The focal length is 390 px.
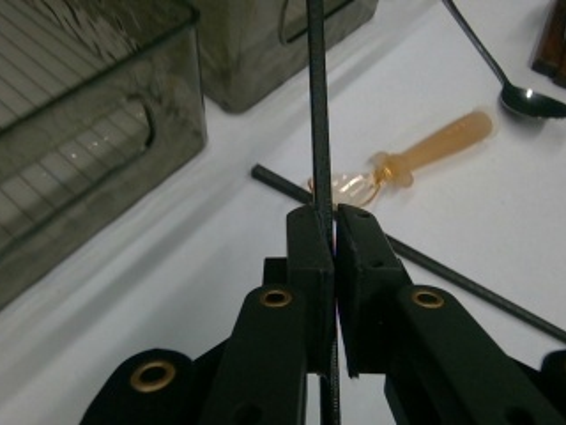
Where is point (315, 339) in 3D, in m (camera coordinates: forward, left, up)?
(0.079, -0.007, -0.026)

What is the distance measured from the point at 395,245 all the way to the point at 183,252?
10.5 cm

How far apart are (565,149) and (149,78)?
250 mm

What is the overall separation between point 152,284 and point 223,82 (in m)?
0.111

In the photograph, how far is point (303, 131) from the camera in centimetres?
22.5

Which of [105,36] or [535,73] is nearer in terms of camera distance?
[105,36]

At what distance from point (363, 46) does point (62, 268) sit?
229 mm

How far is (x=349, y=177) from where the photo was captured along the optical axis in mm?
212

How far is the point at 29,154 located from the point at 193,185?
0.279ft

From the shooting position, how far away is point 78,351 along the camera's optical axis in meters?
0.159

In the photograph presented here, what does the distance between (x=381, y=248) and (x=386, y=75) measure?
205 mm

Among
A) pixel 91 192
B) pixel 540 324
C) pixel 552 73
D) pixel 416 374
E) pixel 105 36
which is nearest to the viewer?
pixel 416 374

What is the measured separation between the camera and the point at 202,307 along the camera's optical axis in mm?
172

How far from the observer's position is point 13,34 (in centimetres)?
23.6

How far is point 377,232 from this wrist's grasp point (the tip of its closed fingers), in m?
0.026

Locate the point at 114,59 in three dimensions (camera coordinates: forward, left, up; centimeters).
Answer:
(22.4, 9.8, 8.9)

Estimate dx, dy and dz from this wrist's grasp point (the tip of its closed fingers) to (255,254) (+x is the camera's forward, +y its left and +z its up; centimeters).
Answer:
(7.3, 2.6, -1.3)

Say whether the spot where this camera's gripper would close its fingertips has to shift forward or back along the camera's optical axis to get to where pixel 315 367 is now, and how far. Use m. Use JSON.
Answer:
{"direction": "back", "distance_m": 0.032}

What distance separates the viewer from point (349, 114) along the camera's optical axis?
0.770 ft

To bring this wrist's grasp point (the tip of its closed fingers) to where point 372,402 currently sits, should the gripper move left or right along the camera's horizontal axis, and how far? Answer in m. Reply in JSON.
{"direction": "right", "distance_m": 0.025}

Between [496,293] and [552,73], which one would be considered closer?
[496,293]

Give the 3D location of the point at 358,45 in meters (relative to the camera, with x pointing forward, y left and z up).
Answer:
(0.267, -0.053, 0.117)

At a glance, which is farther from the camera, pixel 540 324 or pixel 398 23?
pixel 398 23

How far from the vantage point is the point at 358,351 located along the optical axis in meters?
0.080

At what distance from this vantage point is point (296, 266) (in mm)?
77

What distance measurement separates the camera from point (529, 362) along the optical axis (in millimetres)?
173

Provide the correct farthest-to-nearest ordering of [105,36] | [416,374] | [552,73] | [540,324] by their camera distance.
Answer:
[552,73]
[105,36]
[540,324]
[416,374]
